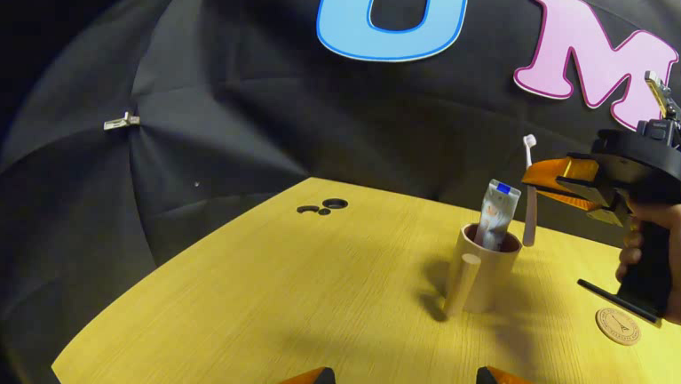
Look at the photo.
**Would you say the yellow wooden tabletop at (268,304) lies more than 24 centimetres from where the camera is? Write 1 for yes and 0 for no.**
1

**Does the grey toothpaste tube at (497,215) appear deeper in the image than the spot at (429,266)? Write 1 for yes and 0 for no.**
0

